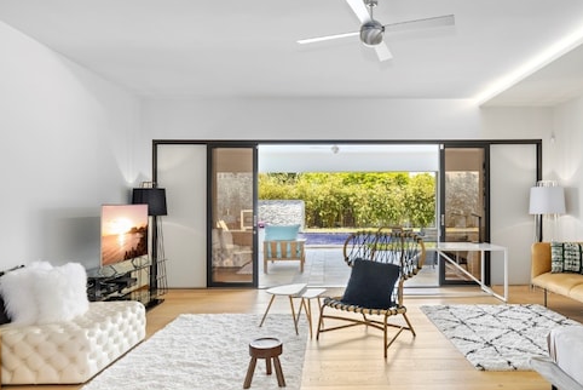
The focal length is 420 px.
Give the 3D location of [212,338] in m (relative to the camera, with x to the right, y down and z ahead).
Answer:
(-0.73, 1.34, 3.98)

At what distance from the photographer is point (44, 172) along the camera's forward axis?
14.3 ft

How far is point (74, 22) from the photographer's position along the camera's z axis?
152 inches

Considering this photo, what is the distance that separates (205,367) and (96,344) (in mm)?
818

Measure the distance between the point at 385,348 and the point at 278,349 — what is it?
3.35 feet

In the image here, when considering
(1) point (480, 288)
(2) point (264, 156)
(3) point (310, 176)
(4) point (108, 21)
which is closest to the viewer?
(4) point (108, 21)

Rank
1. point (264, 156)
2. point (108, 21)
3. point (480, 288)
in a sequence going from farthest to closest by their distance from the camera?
point (264, 156) → point (480, 288) → point (108, 21)

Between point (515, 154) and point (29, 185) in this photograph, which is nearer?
point (29, 185)

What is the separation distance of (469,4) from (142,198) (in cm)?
456

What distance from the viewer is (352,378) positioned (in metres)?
3.00

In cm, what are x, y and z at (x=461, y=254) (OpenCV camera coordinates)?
(262, 92, 624)

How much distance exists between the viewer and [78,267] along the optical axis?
146 inches

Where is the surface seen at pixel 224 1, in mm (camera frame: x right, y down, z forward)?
(-508, -1487, 3338)

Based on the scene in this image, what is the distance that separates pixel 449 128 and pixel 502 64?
1648mm

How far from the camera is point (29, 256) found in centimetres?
412

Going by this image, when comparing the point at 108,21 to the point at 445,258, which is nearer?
the point at 108,21

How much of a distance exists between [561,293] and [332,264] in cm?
498

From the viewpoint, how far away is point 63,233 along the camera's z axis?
4.63 metres

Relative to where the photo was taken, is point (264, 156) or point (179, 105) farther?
point (264, 156)

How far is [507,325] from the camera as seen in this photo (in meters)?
4.10

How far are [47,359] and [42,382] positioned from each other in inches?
6.5

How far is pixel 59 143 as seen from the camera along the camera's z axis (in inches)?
182

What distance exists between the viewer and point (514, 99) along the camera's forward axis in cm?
572
